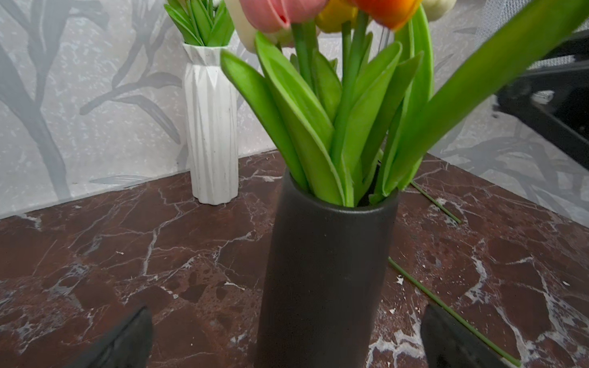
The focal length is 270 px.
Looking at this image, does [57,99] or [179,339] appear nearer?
[179,339]

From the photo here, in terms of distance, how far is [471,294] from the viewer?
375mm

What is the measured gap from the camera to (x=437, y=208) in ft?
1.738

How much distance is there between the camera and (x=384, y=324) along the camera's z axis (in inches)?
13.04

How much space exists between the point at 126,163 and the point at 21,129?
0.508 ft

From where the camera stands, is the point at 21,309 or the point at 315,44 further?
the point at 21,309

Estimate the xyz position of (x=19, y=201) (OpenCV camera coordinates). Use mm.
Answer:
(-462, 27, 442)

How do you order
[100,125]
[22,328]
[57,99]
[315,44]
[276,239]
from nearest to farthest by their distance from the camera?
[315,44]
[276,239]
[22,328]
[57,99]
[100,125]

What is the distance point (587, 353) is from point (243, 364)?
386 millimetres

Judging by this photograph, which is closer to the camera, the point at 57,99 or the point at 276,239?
the point at 276,239

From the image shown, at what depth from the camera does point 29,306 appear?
304 millimetres

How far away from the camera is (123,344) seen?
0.265ft

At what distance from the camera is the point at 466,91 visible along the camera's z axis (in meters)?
0.102

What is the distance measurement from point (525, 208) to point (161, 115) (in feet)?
2.423

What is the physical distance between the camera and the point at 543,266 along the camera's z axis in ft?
1.409

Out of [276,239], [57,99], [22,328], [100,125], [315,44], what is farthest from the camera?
[100,125]

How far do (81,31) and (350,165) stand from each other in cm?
48.4

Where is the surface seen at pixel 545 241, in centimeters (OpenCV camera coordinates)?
(42.7, 8.9, 47.9)

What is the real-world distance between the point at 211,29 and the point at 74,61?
0.243 m

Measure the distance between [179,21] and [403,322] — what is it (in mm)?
441

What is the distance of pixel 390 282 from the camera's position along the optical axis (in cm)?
37.9

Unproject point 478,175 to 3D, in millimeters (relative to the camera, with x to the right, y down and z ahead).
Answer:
(465, -21, 698)

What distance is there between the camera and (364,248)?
0.148 m
